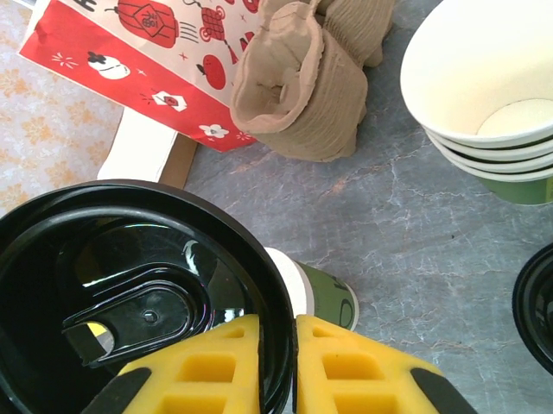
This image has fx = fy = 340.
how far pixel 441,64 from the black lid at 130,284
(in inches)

7 in

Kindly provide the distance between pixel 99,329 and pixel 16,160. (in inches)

28 in

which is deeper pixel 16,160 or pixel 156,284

pixel 16,160

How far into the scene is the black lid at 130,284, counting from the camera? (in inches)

4 in

